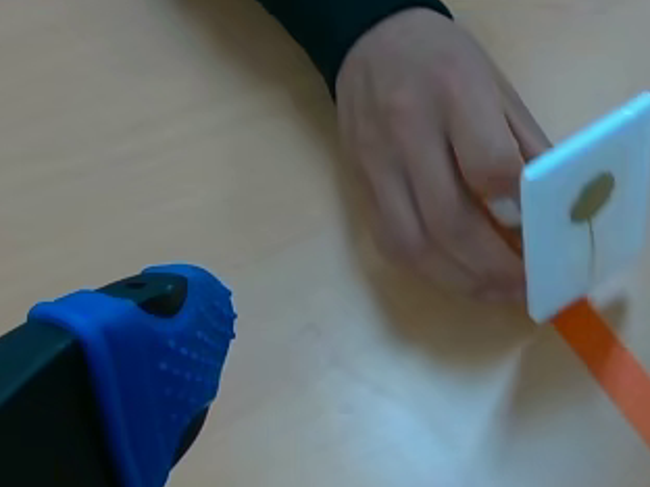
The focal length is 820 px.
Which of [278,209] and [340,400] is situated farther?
[278,209]

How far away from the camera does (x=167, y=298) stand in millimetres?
104

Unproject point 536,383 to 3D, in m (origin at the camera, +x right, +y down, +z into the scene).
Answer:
(0.081, 0.054, 0.305)

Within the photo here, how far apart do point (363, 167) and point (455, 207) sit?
0.154ft

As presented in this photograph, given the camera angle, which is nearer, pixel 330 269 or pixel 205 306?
pixel 205 306

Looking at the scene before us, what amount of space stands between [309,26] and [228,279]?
12.3cm

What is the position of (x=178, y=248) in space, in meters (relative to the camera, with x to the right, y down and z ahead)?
(-0.061, 0.002, 0.360)

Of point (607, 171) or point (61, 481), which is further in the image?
point (607, 171)

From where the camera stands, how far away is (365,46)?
346mm

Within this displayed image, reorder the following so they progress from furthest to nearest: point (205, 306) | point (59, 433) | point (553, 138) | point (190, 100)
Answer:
point (190, 100) → point (553, 138) → point (205, 306) → point (59, 433)

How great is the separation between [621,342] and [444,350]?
7.1cm

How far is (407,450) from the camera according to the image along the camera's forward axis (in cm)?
29.6

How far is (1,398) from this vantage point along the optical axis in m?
0.081

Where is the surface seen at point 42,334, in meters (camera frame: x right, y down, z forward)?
(-0.029, 0.010, 0.091)

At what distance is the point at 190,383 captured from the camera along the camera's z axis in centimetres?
10.8

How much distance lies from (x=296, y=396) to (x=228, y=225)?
88 mm

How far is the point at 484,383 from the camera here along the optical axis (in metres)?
0.308

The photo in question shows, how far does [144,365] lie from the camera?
0.324 feet

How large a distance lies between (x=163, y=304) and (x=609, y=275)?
0.247 metres

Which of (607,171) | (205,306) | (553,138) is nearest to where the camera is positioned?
(205,306)

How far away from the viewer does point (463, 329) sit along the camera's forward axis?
0.322 meters

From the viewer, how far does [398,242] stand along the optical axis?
1.025 feet
